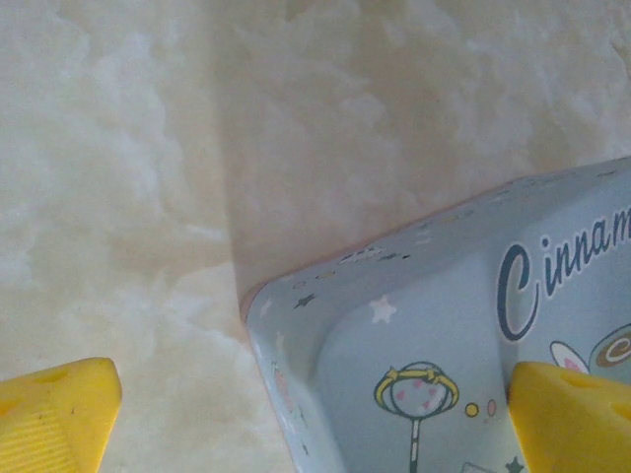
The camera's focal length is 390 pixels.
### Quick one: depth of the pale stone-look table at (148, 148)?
0.134 m

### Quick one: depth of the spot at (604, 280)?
0.114 m

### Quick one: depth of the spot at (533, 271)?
0.103 m

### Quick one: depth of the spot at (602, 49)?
0.230 m

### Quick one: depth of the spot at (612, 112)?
0.232 m

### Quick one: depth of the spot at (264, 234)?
0.149 m

